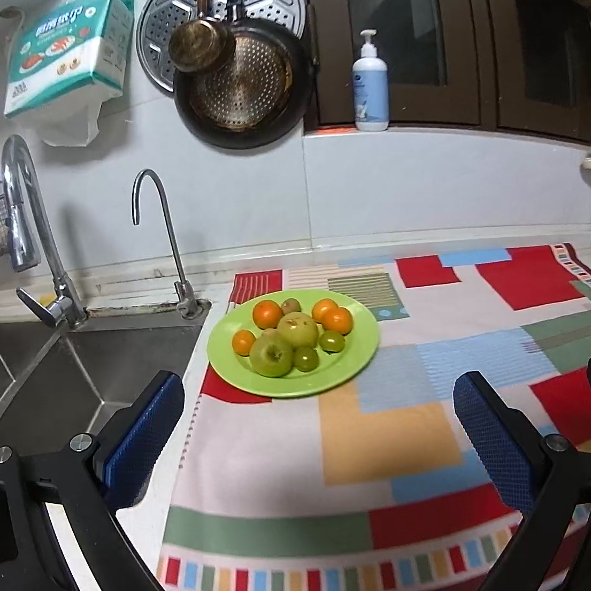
1. After swapping the positions of the soap bottle located at (368, 69) and the green apple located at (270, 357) in an editor, which side of the green apple is the soap bottle located at (368, 69) on, left or right?
left
2. In a mirror-image copy of this photo, is the soap bottle located at (368, 69) to the right or left of the green apple?
left
3. To drag a selection box from the center of the soap bottle located at (368, 69) to the center of the green apple in top-origin pixel coordinates, would the y displacement be negative or positive?
positive
